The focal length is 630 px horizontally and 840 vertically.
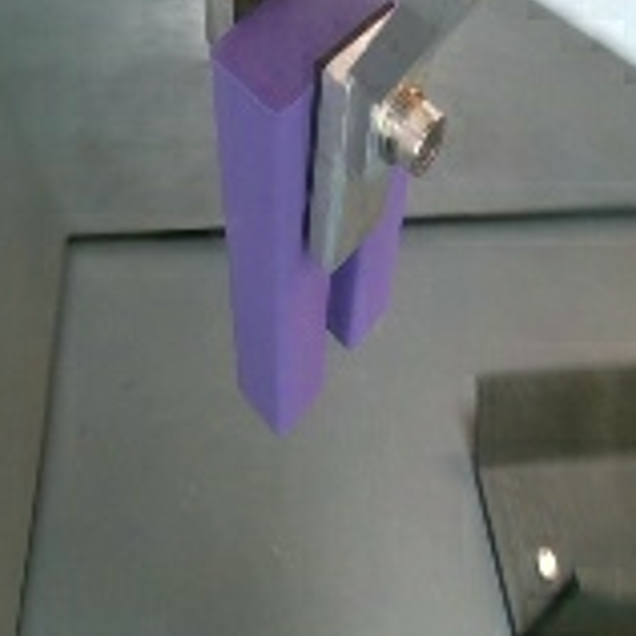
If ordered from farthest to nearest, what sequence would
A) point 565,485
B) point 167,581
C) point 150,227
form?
point 150,227
point 565,485
point 167,581

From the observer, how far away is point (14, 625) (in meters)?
0.297

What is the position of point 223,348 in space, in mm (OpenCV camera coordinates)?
(-60, 14, 397)

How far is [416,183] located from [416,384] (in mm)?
115

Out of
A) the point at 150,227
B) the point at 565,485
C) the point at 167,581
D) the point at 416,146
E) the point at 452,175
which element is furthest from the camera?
the point at 452,175

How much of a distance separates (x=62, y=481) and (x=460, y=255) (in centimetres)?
28.6

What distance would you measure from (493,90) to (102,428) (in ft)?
1.032

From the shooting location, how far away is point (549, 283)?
448 millimetres

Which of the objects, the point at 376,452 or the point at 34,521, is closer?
the point at 34,521

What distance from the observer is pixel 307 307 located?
0.166m

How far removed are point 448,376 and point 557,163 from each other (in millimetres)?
156

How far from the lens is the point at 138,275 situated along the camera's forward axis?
0.418 meters

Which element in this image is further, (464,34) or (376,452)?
(464,34)

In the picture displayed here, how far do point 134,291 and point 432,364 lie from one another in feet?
0.646

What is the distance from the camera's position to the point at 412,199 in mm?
451

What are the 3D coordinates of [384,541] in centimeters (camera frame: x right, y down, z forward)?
(3.6, 9.1, 34.8)

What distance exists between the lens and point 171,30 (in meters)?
0.415

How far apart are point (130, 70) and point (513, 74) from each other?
0.871ft

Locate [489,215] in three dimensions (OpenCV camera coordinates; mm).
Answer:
(122, -55, 465)

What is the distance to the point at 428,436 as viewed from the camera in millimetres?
382

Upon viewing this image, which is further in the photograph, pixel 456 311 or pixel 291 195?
pixel 456 311

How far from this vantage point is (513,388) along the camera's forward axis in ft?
1.185

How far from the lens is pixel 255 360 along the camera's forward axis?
0.182 m
